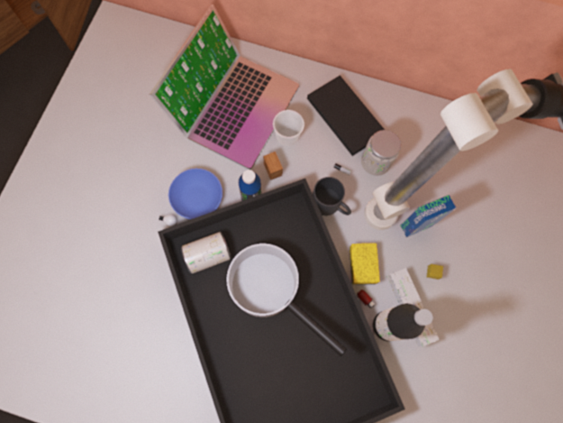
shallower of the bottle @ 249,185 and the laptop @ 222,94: bottle
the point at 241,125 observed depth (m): 1.32
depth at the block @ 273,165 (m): 1.25
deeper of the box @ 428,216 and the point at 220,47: point at 220,47
